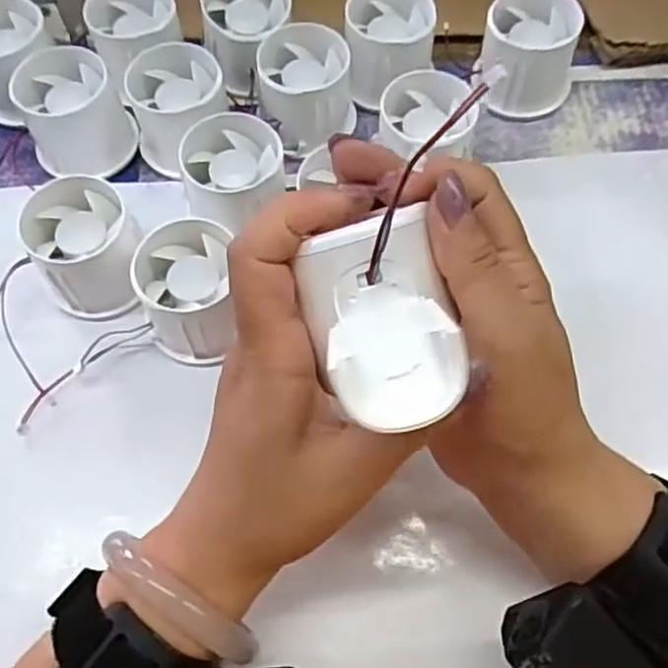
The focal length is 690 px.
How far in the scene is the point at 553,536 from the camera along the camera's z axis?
24.5 cm

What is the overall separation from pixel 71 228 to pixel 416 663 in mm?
258

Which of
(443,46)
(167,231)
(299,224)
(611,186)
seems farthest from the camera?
(443,46)

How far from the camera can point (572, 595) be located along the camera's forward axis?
8.79 inches

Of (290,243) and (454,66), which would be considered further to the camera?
(454,66)

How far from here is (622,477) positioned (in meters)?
0.247

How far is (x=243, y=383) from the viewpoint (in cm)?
23.0

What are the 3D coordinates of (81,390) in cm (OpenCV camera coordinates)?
(-12.5, 2.8, 34.0)

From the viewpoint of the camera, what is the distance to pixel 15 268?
340mm

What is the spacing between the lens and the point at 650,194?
37.8 centimetres

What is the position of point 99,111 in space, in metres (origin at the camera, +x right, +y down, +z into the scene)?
(-0.127, -0.120, 0.370)

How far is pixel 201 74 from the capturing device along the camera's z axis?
37.8 cm

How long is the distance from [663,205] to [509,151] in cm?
9.0

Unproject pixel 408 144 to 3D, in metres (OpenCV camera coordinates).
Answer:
(0.038, -0.096, 0.349)

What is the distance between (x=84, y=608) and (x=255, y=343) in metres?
0.116

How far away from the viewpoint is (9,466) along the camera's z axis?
1.065 feet

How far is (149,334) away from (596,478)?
21.9 cm

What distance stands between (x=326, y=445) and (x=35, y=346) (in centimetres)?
18.9

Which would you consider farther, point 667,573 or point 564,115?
point 564,115

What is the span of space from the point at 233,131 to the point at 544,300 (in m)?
0.197

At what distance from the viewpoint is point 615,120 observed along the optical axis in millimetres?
408

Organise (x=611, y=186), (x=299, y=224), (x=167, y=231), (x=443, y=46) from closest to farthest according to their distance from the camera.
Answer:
(x=299, y=224), (x=167, y=231), (x=611, y=186), (x=443, y=46)

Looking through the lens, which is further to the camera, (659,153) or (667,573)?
(659,153)
